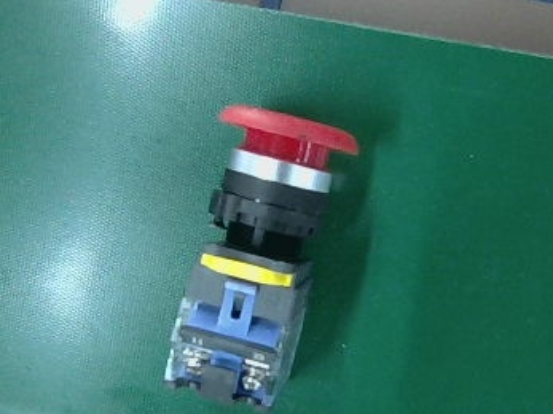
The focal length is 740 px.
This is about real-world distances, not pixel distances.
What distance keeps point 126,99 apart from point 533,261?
0.431 feet

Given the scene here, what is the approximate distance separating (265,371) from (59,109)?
0.342 feet

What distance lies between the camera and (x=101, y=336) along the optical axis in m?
0.231

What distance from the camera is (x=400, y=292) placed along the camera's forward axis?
0.216 meters

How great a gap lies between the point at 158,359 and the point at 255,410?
0.110 feet

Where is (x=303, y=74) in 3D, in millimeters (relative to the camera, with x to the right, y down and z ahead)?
(8, -40, 223)

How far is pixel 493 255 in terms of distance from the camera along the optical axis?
21.2 cm

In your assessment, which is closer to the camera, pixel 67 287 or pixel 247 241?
pixel 247 241

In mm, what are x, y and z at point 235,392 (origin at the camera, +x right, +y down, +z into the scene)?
(-11, 50, 198)

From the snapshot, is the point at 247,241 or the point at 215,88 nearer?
the point at 247,241

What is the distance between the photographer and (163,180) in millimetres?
230

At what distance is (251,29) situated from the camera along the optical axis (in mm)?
226

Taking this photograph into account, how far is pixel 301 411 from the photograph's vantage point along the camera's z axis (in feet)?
0.719

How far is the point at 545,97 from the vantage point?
21.0 centimetres

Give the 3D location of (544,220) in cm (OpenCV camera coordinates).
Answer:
(7.9, 0.4, 21.0)

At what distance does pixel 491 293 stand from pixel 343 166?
0.191 ft

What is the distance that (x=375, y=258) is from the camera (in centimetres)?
21.8

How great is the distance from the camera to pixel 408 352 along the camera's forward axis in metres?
0.215

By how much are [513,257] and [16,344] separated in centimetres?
15.4

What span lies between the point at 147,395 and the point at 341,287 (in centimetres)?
6.8
